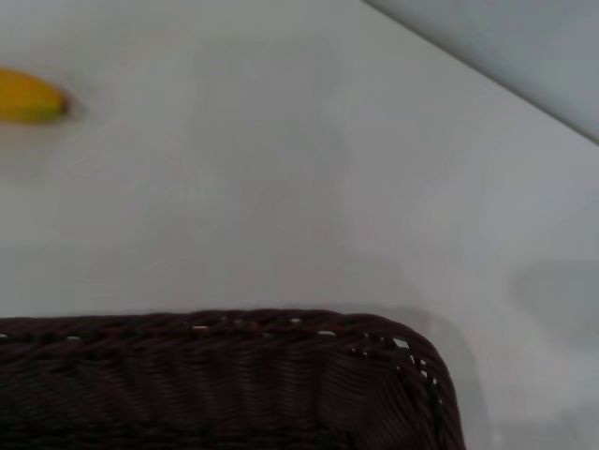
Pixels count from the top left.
Determine whether pixel x=368, y=26 is positioned farther from the camera than the white tabletop at x=281, y=188.
Answer: yes
Can you tell how far the banana at x=31, y=97 is from the camera (mm)? Number only.
Answer: 392
How far is pixel x=18, y=265 from the white tabletop at x=281, y=188 (mm)? Number only.
Answer: 173
